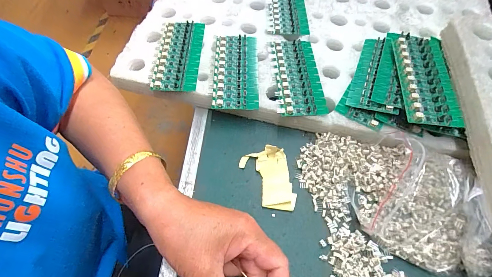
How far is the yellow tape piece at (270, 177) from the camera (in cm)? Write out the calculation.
Endpoints: (262, 150), (292, 211)
Physical span ≈ 8.4 cm
Span in the image = √((292 − 262)² + (211 − 150)²) = 68 px
Focal length ≈ 270 px
Depth = focal length × physical span / span in the image = 270 × 8.4 / 68 = 33.4 cm
